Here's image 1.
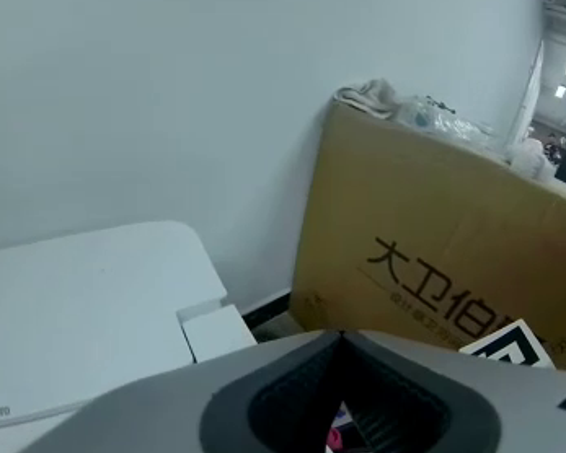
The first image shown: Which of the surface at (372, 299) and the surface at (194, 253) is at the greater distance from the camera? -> From the camera's viewpoint, the farther of the surface at (372, 299) and the surface at (194, 253) is the surface at (372, 299).
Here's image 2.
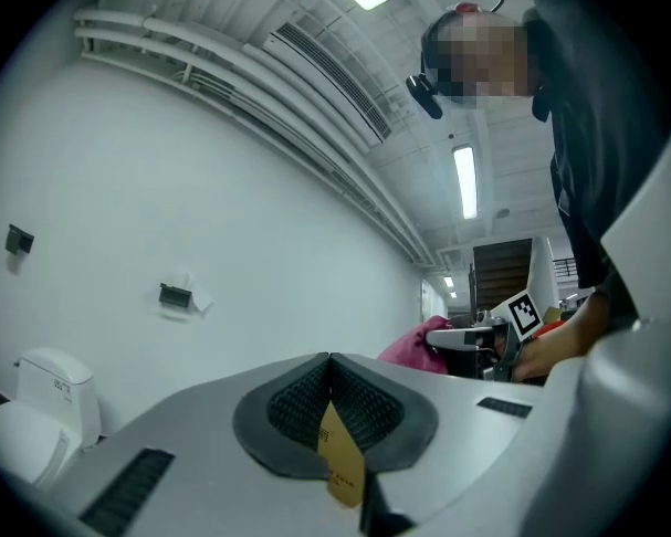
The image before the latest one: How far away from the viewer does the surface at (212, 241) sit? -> The distance from the camera to the surface at (212, 241) is 50 centimeters.
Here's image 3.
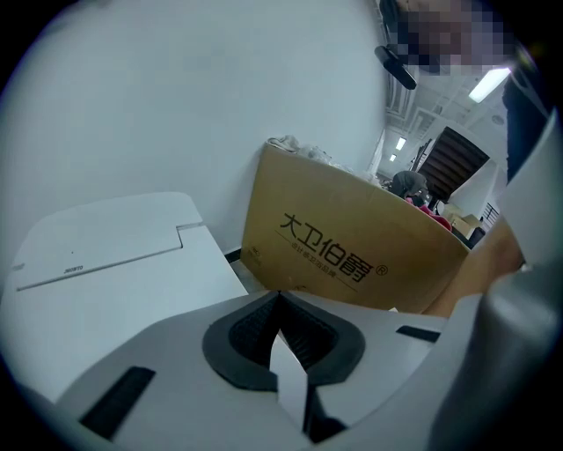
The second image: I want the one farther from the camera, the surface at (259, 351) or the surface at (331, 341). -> In terms of distance to the camera, between the surface at (259, 351) and the surface at (331, 341) the larger belongs to the surface at (331, 341).
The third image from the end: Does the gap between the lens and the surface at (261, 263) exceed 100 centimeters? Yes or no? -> no
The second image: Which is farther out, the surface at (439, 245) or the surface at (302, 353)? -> For the surface at (439, 245) versus the surface at (302, 353), the deeper object is the surface at (439, 245).
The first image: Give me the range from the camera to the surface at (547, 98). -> The surface at (547, 98) lies at roughly 245 centimeters from the camera.
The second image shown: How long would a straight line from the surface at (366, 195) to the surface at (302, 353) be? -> The vector from the surface at (366, 195) to the surface at (302, 353) has a length of 180 centimeters.
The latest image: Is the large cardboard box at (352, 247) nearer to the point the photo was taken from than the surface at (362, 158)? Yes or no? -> yes
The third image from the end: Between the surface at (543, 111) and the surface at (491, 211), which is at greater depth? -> Measured from the camera, the farther of the surface at (543, 111) and the surface at (491, 211) is the surface at (543, 111).
